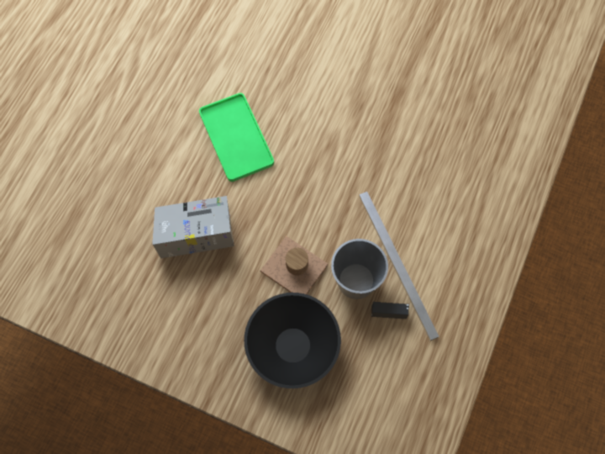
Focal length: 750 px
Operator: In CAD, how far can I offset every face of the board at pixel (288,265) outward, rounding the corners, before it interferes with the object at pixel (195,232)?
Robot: 2.3 in.
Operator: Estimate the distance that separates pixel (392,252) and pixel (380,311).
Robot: 4.1 in.
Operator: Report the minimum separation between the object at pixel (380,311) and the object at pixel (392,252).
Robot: 0.4 in.
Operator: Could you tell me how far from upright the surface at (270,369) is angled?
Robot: 42 degrees.
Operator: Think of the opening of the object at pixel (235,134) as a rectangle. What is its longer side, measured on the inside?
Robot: 5.4 in.
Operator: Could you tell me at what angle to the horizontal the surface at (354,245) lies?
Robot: 80 degrees.
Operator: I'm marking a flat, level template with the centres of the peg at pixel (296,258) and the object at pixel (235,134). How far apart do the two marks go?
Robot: 9.6 in.
